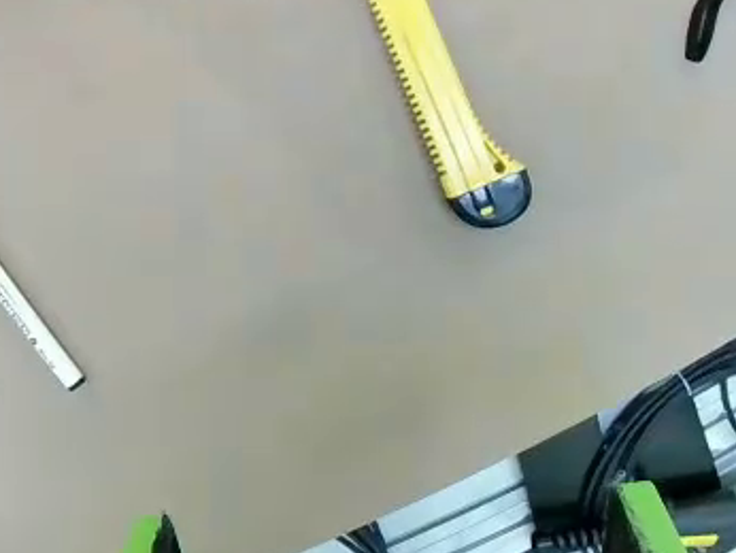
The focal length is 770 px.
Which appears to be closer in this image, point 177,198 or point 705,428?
point 177,198

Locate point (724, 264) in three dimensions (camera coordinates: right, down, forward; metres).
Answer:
(0.176, -0.006, 0.354)

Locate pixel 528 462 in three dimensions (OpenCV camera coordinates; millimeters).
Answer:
(110, 127, 509)

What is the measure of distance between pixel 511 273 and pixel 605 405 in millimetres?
84

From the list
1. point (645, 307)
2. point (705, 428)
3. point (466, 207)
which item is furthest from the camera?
point (705, 428)

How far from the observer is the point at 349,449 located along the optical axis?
1.185 feet

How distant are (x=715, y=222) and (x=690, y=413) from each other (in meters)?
0.209

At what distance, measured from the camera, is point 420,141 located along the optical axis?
33.5 cm

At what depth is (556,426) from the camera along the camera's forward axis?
0.365 meters

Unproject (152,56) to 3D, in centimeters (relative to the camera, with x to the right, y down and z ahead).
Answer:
(-9.5, -9.8, 32.2)

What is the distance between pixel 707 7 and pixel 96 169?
0.960 ft

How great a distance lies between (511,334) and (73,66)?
0.236 m

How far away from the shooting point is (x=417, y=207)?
0.341 metres

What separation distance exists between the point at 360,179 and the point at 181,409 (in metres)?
0.136

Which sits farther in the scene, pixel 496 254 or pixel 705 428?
pixel 705 428

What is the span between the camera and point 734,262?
1.161 ft

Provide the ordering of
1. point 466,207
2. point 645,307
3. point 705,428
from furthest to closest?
point 705,428, point 645,307, point 466,207

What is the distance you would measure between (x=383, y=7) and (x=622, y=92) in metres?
0.116

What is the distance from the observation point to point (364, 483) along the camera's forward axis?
0.365 meters

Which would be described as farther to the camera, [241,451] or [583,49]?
[241,451]

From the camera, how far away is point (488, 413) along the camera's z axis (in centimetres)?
36.1

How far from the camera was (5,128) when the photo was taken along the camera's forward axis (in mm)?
324

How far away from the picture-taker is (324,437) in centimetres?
35.9
